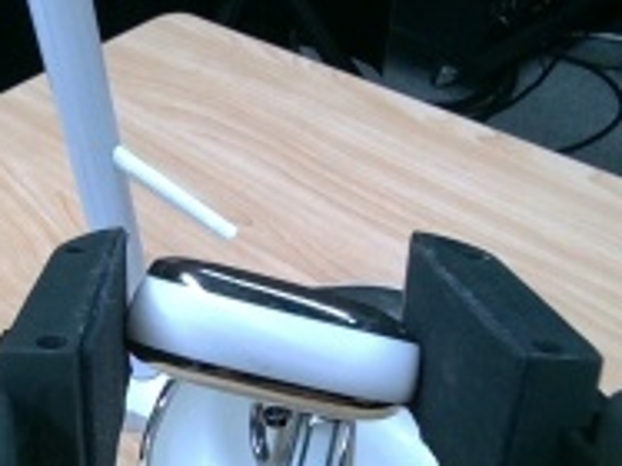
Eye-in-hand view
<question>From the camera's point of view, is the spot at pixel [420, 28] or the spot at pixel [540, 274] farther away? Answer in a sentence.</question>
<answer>That would be the spot at pixel [420, 28].</answer>
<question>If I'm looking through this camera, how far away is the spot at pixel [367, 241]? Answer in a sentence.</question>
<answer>I'd estimate 0.42 metres.</answer>
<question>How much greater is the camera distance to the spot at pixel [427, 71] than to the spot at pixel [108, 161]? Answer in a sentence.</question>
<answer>The spot at pixel [427, 71] is farther by 1.45 metres.</answer>
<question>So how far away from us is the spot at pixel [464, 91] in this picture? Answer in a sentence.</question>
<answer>That's 1.69 metres.</answer>
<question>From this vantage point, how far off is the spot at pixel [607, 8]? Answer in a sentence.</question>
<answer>It's 1.87 metres away.</answer>
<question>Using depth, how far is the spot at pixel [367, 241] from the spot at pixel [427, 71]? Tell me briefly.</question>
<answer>Best guess: 1.35 metres.</answer>
